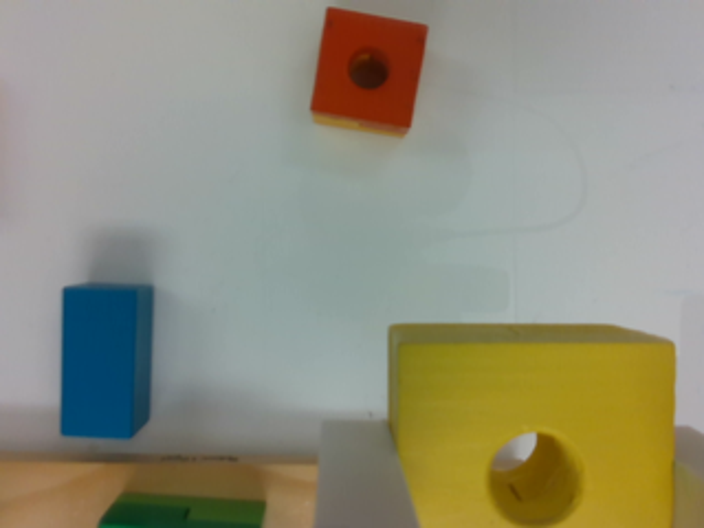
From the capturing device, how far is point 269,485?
0.923ft

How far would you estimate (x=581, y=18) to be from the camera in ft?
0.959

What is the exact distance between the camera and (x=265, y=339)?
0.977 ft

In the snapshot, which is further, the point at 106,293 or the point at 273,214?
the point at 273,214

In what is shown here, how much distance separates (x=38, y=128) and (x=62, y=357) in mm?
100

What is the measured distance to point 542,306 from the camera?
29.8 cm

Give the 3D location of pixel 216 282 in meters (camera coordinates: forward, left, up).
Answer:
(0.297, 0.060, -0.009)

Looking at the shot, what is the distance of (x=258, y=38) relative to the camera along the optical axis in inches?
11.48

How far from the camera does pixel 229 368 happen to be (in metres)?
0.298

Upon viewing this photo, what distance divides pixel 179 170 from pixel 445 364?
0.671 feet

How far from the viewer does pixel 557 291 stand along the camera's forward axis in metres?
0.298

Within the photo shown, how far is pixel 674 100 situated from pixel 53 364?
293 millimetres

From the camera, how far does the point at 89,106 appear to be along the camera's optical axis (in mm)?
293

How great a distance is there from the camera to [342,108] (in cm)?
26.4

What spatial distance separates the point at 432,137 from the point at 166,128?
115mm

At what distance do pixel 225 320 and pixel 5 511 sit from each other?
0.119 metres

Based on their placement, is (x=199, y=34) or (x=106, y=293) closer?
(x=106, y=293)

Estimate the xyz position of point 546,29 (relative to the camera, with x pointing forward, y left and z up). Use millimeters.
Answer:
(292, -83, 100)

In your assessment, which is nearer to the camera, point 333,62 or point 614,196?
point 333,62

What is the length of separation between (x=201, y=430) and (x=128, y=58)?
0.540 ft

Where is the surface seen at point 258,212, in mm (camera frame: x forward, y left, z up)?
(295, 42, 22)
